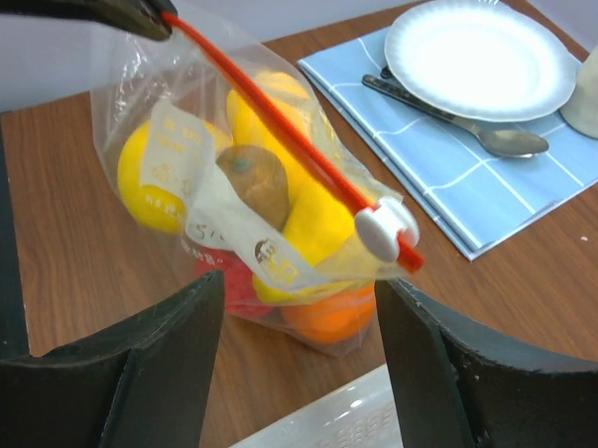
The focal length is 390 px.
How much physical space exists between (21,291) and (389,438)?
33.1 cm

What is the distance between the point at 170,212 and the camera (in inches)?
8.92

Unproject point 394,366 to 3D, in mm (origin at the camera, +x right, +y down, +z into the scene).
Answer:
(30, 45, 121)

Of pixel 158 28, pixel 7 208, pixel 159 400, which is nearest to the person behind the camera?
pixel 159 400

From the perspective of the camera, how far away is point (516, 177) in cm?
39.1

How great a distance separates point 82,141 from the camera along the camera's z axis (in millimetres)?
421

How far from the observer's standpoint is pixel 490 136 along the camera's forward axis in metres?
0.409

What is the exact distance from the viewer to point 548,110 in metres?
0.388

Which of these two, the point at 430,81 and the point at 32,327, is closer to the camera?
the point at 32,327

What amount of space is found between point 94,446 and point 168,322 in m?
0.032

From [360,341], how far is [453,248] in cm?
12.7

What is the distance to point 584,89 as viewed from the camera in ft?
1.314

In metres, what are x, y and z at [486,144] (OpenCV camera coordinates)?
(0.198, -0.084, 0.409)

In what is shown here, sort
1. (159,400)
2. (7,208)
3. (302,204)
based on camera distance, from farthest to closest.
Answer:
(7,208), (302,204), (159,400)

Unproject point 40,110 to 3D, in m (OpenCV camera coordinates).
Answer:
(-0.294, -0.129, 0.442)

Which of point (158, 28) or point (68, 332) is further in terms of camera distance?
point (68, 332)

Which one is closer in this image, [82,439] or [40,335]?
[82,439]

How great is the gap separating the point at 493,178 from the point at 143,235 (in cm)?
34.7

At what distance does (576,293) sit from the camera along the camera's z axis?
339mm

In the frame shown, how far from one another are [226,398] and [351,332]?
0.113 meters

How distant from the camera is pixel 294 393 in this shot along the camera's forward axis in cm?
29.8

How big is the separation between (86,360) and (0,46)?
19.68 inches

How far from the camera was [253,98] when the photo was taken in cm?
12.0
